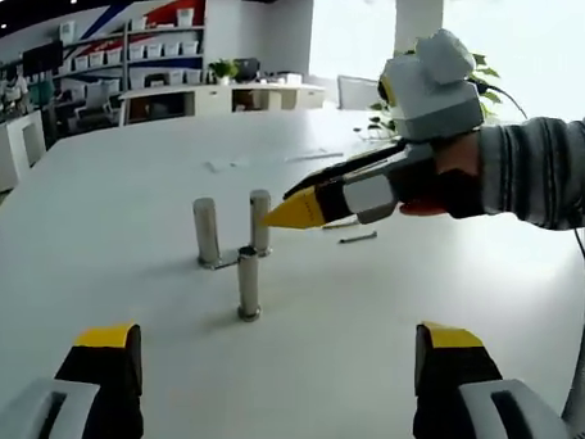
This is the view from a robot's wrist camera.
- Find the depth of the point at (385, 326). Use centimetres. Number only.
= 20.5
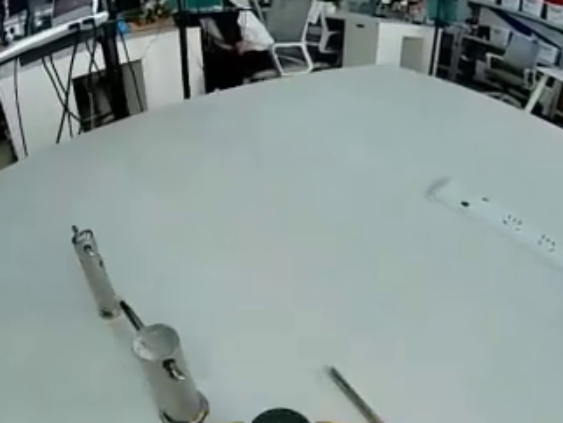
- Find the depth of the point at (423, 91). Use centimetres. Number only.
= 73.0
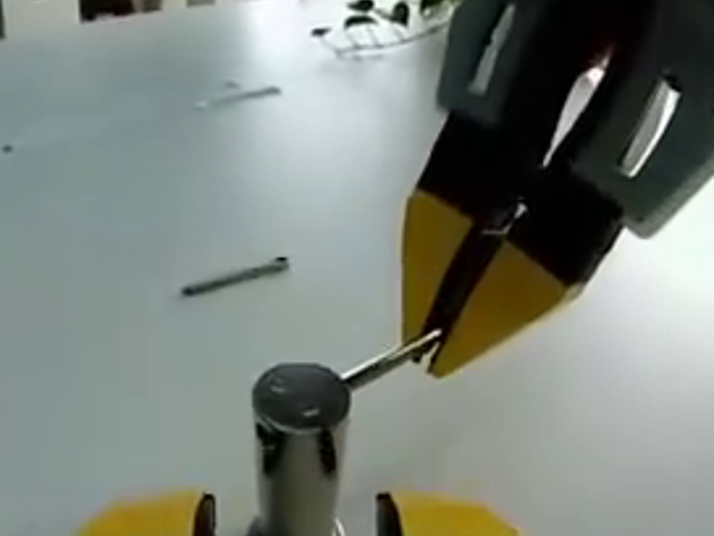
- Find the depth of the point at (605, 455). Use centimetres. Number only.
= 18.0
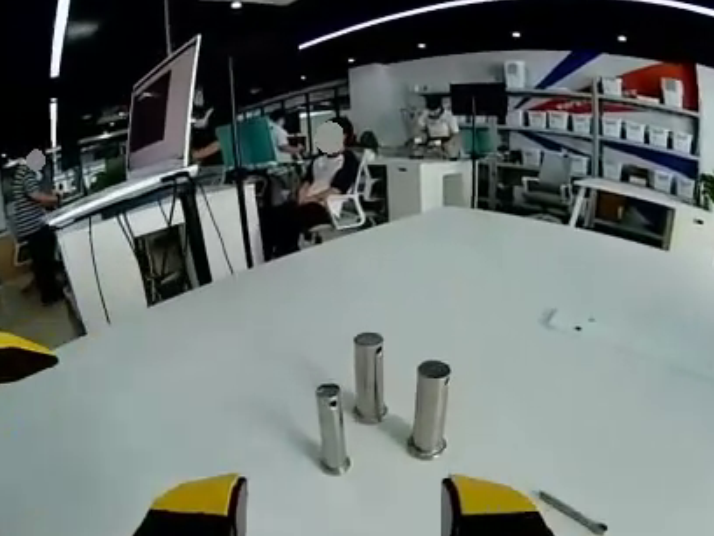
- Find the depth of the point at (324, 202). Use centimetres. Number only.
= 239.6
